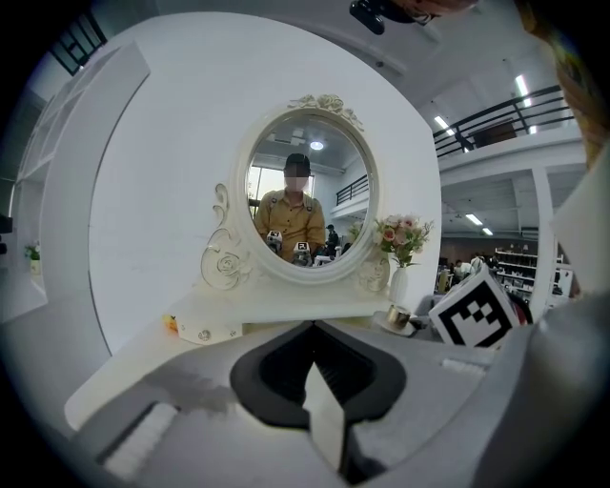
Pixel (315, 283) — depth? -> 440 millimeters
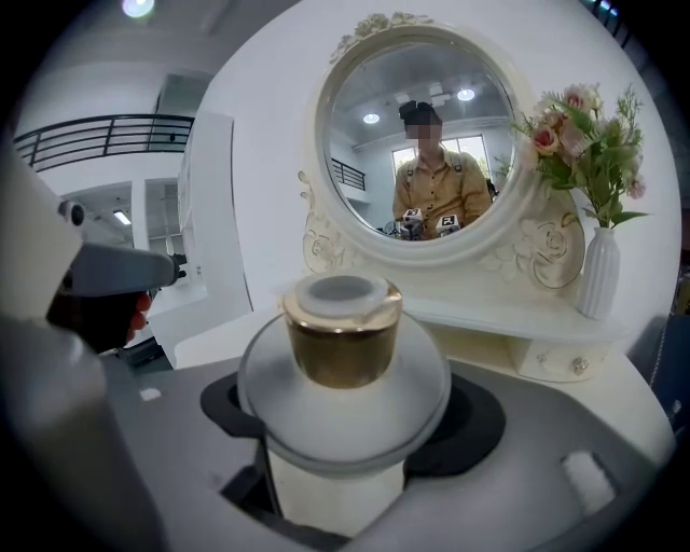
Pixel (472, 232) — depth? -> 239 millimeters
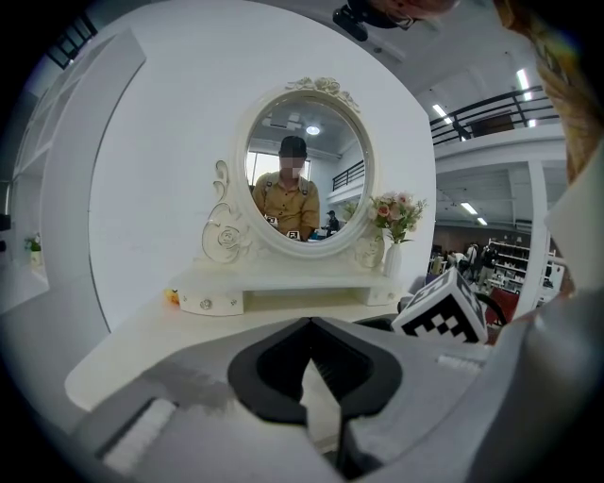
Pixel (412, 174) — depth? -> 576 millimeters
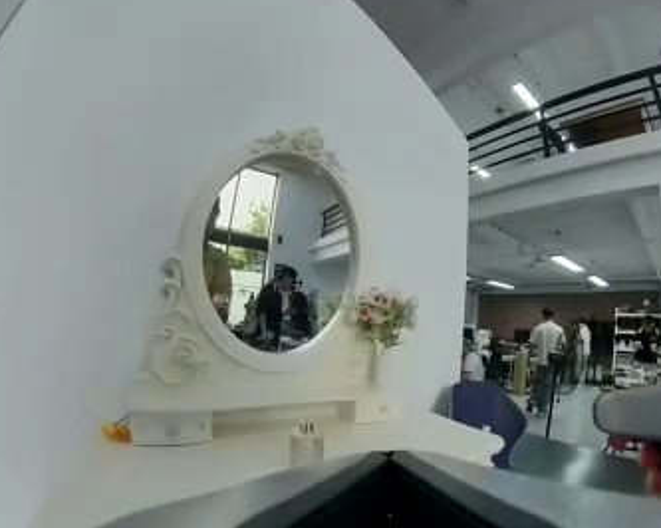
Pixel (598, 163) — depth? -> 1926 millimeters
